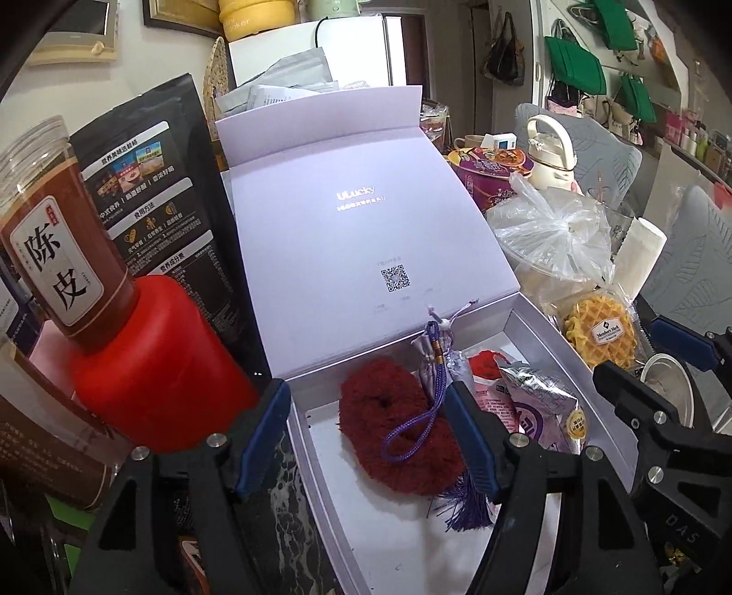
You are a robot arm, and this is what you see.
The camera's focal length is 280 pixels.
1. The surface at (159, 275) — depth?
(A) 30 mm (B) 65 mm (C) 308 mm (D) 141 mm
D
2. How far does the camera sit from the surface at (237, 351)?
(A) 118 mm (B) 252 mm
B
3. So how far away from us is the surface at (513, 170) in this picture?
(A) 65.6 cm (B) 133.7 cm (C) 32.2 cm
C
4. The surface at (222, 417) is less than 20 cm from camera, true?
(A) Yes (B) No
A
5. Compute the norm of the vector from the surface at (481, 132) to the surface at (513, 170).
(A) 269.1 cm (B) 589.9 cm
A
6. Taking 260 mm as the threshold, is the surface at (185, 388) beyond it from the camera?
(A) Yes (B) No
B
